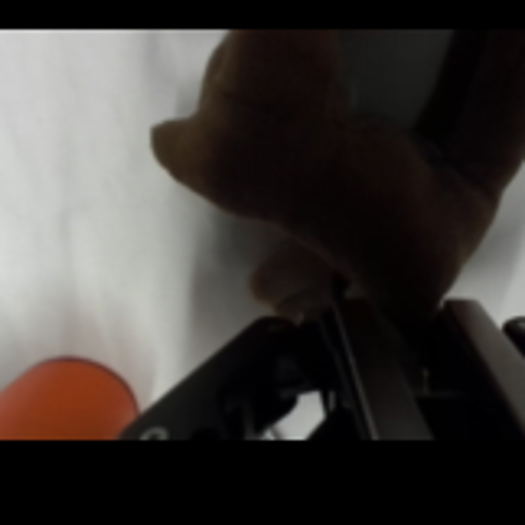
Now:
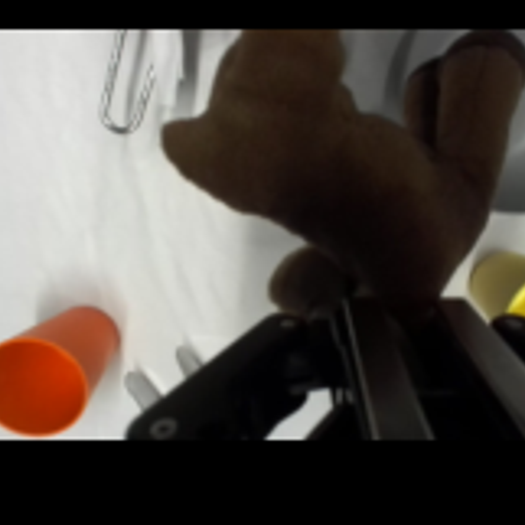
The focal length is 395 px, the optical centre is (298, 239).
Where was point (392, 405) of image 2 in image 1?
on the gripper
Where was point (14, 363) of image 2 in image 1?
out of view
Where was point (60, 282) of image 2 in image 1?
[19, 314]
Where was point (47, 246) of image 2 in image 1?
out of view
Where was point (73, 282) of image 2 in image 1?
[45, 315]
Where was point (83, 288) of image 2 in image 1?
[65, 327]
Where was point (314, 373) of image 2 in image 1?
on the gripper
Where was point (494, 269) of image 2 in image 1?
out of view
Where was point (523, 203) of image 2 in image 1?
out of view
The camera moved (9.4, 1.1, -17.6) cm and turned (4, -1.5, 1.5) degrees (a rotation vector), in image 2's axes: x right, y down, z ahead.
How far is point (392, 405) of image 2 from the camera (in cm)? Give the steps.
Match in image 1: it moves with the camera, so can't triangulate
Depth by eye ≈ 7.5 cm
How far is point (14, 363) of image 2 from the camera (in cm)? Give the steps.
Match in image 1: out of view, so can't triangulate
Depth by eye ≈ 31.9 cm
